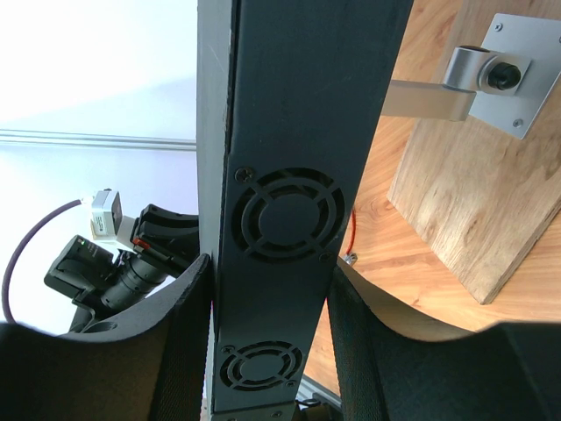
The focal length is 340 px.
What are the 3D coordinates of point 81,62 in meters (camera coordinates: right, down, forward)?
(-0.430, -0.321, 0.738)

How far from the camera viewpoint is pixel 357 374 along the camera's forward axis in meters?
0.081

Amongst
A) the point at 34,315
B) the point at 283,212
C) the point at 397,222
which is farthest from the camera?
the point at 34,315

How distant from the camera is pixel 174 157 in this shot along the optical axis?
1.124 meters

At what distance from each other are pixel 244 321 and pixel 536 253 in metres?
0.327

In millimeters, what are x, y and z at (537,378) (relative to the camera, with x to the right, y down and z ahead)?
(23, 15, 30)

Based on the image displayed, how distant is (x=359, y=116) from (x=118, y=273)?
0.433m

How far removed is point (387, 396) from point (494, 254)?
361 millimetres

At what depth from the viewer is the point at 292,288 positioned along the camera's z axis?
12.3cm

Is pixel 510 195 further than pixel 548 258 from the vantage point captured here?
Yes

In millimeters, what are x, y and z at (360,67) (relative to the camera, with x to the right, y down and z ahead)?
(21, -35, 84)

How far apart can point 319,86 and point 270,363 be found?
0.382ft

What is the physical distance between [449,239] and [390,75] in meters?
0.385

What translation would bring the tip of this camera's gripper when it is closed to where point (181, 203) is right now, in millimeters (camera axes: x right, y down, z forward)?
(-303, -39, 944)

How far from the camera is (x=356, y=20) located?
78mm

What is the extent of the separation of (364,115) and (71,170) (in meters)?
1.136

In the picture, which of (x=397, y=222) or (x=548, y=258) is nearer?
(x=548, y=258)

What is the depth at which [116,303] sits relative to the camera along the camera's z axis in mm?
447

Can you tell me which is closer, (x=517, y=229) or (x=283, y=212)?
(x=283, y=212)

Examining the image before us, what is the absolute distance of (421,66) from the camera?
0.481m

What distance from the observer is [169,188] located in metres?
1.094

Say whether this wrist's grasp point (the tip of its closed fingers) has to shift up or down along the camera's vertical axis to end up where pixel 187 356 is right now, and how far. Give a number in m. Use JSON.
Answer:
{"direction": "down", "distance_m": 0.017}

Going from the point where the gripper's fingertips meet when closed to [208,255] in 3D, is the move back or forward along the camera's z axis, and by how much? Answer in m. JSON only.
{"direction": "back", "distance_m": 0.018}

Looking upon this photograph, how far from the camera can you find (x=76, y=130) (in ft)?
3.365

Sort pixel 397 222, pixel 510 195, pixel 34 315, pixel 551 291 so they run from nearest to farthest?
1. pixel 551 291
2. pixel 510 195
3. pixel 397 222
4. pixel 34 315

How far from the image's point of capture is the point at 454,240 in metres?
0.408

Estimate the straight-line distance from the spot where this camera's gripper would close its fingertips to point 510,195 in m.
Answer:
0.303
